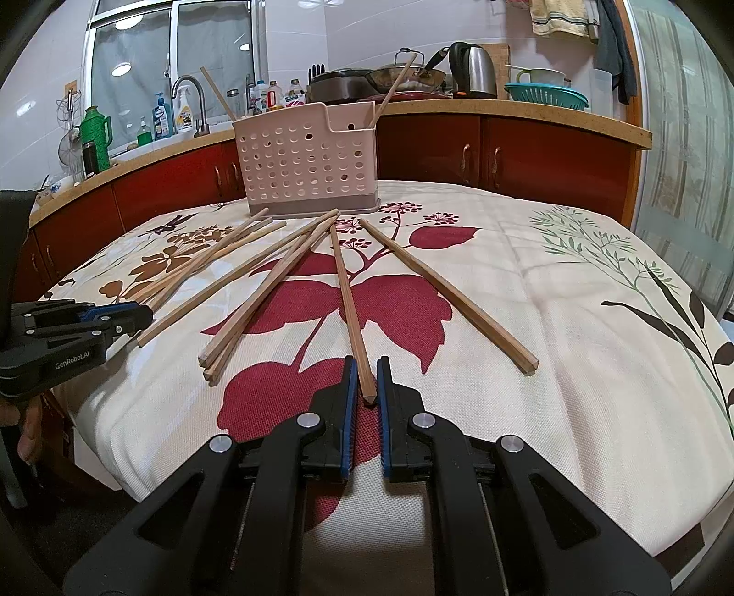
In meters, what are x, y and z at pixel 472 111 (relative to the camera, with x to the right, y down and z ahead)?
(0.252, -0.440, 0.536)

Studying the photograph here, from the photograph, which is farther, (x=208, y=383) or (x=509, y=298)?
(x=509, y=298)

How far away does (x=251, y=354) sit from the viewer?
14.7cm

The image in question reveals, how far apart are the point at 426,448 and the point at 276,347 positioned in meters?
0.106

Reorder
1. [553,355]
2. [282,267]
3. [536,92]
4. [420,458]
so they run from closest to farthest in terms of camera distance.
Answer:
1. [420,458]
2. [553,355]
3. [282,267]
4. [536,92]

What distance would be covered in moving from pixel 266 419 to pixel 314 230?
22.2cm

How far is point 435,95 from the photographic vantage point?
82.2cm

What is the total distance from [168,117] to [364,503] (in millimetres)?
1621

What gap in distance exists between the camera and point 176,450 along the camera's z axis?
0.304 ft

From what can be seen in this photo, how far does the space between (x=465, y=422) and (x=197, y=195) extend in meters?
0.987

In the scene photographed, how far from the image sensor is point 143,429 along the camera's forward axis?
0.325ft

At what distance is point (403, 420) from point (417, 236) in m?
0.211

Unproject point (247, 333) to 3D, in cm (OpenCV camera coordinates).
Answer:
(-7.3, 2.4, 16.2)

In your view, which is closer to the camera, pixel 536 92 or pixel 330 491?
pixel 330 491

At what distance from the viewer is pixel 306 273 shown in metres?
0.219

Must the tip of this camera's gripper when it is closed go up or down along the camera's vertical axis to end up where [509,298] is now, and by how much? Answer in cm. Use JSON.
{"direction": "up", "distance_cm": 3.4}

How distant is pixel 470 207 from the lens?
34.6 centimetres

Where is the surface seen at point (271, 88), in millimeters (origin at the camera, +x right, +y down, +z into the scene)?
(-492, -1069, 1107)

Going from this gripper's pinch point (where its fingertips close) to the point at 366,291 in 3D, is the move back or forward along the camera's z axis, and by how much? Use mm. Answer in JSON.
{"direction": "forward", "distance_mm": 62}

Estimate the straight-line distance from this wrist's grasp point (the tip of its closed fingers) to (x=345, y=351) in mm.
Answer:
22

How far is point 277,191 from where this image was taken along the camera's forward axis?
1.113ft

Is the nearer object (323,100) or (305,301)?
(305,301)

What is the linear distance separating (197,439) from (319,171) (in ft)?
1.011

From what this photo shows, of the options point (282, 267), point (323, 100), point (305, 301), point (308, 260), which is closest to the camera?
point (305, 301)

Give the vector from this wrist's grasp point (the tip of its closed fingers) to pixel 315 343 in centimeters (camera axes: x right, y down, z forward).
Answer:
(-2.9, -1.0, 2.3)

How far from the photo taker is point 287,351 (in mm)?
148

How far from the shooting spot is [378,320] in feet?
0.543
